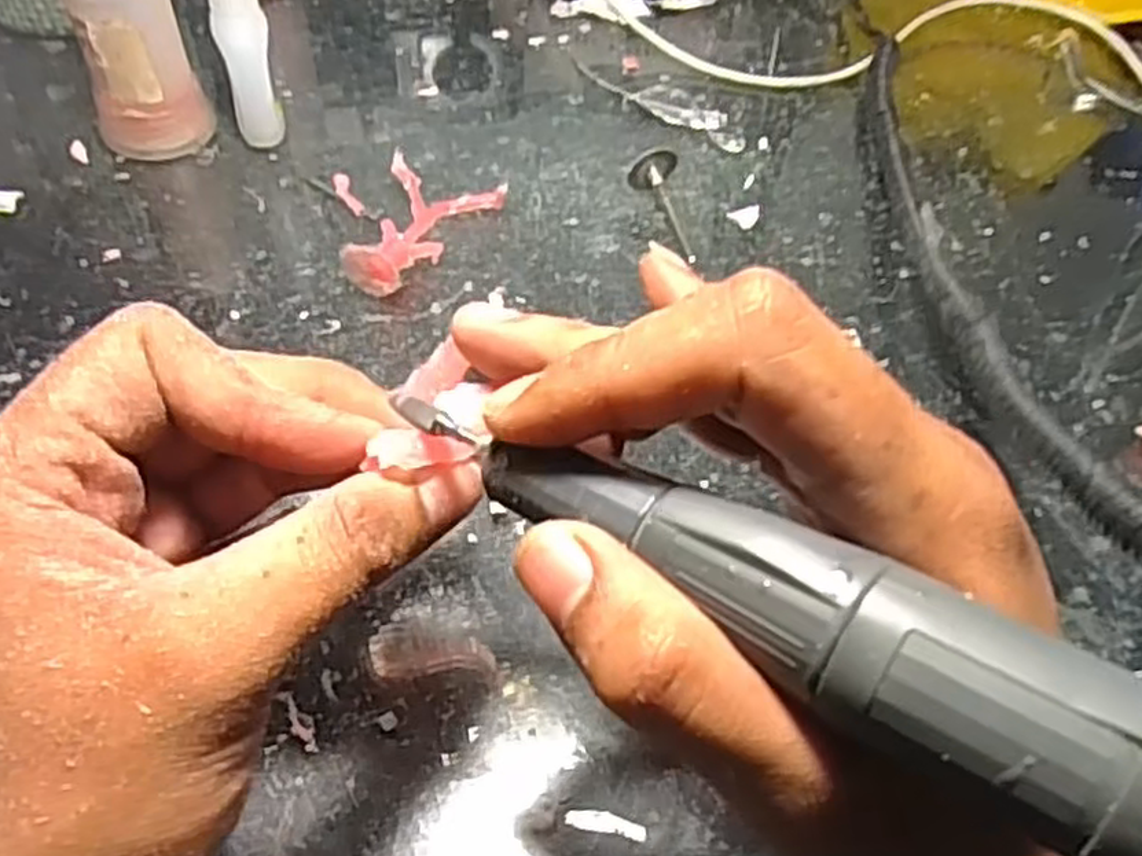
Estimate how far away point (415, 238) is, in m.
0.350
